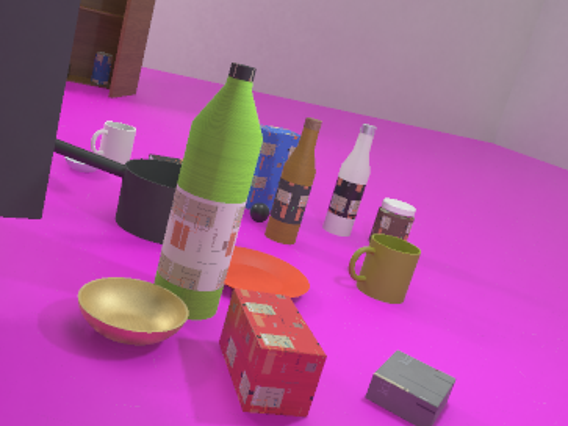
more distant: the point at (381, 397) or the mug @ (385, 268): mug @ (385, 268)
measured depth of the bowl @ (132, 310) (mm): 714
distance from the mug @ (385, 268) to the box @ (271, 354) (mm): 428
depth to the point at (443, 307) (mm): 1045
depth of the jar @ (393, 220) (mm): 1232
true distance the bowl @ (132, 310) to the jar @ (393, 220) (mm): 660
